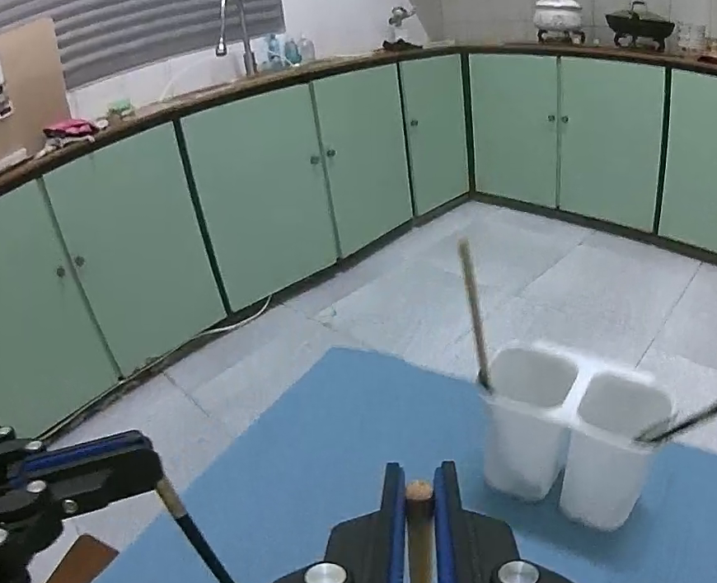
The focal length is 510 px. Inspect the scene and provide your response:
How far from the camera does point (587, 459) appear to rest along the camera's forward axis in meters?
0.335

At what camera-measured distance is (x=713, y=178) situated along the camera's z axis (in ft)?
4.981

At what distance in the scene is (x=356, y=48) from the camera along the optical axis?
2.378 m

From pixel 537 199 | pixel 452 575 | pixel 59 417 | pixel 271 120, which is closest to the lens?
pixel 452 575

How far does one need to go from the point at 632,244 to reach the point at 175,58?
201.2 centimetres

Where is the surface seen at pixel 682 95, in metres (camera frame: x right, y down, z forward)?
(1.147, -0.761, 1.477)

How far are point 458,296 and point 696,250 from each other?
1.019 metres

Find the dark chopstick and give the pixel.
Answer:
(203, 547)

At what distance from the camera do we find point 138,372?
1513 mm

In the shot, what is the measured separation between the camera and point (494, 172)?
2.316m

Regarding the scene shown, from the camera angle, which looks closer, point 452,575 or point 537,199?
point 452,575

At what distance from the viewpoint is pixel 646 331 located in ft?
4.499

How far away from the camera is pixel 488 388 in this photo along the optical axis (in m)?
0.368

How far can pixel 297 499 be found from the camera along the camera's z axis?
1.484 ft

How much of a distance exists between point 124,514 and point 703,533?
1.214 meters

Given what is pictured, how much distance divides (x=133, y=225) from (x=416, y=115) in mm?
1235

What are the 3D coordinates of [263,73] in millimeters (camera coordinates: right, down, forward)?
(-379, -838, 1802)

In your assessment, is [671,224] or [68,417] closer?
[68,417]

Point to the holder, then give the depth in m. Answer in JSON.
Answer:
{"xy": [574, 445], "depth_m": 0.340}
